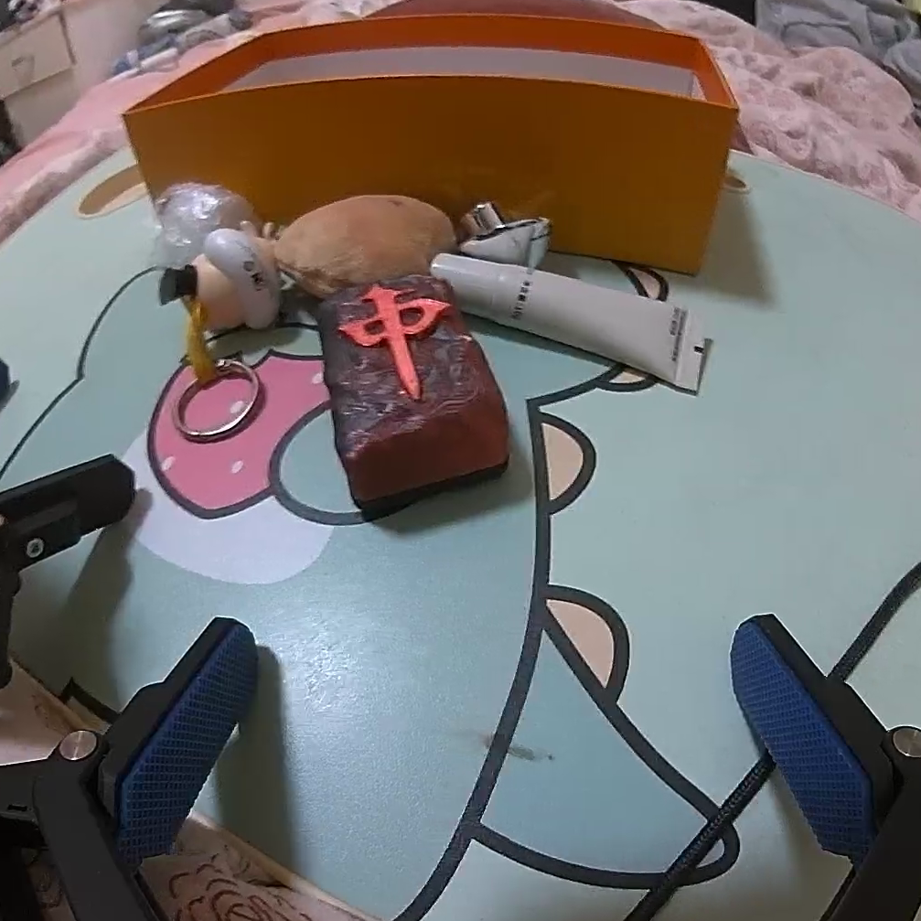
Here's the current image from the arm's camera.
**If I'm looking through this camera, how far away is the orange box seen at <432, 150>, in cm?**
Its depth is about 16.8 cm.

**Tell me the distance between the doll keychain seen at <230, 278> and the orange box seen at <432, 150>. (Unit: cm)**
7.8 cm

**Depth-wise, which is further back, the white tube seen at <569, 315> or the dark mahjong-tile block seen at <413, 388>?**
That's the white tube.

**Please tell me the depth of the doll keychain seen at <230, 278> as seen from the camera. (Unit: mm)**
153 mm, roughly.

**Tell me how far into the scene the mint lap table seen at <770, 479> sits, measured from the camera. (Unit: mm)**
Looks like 139 mm.

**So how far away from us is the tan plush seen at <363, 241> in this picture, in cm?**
15.4 cm from the camera.

